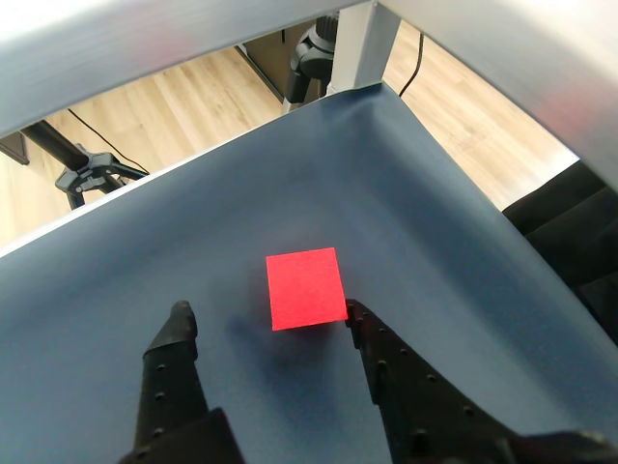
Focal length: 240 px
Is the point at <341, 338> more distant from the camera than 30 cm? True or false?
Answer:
False
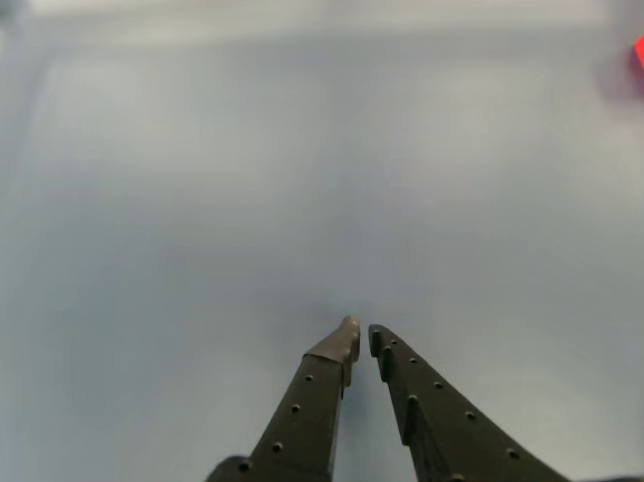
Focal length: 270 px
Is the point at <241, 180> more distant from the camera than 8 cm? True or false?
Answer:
True
